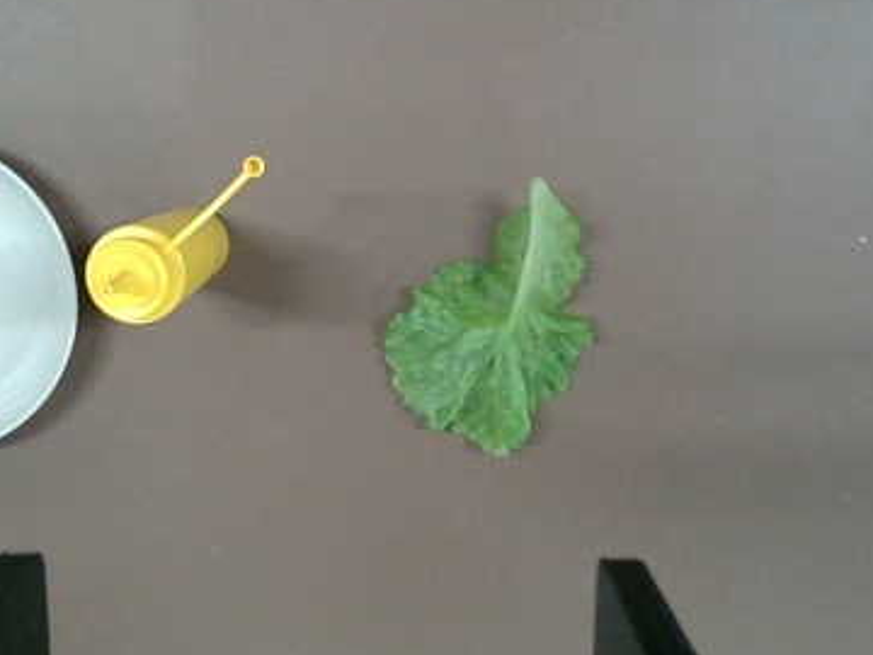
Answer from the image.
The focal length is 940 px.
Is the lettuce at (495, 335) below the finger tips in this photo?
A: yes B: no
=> B: no
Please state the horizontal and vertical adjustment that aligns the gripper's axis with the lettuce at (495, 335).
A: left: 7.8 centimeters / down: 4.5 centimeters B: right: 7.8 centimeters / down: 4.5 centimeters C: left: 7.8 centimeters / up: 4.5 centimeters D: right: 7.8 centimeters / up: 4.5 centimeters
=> B: right: 7.8 centimeters / down: 4.5 centimeters
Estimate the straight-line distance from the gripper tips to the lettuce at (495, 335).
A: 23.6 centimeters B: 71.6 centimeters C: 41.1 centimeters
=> C: 41.1 centimeters
